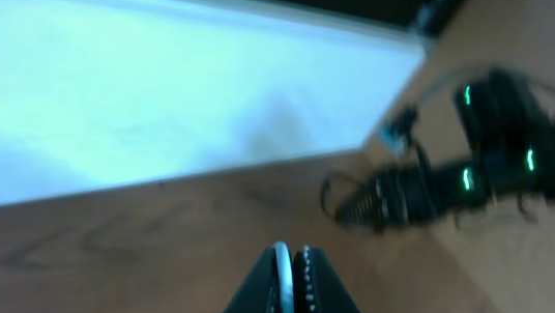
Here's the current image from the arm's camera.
excess range of pixel (230, 119) relative to pixel (344, 218):
0.32 m.
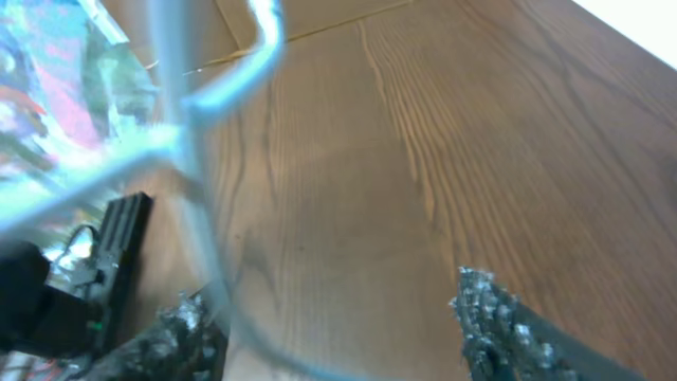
excess range of pixel (180, 295) relative to pixel (666, 248):
0.10 m.
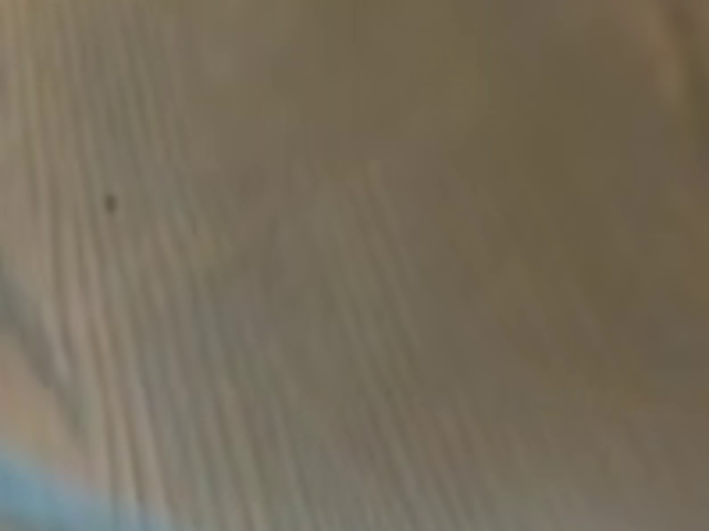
excess range of pixel (286, 411) relative to pixel (603, 465):
0.04 m.
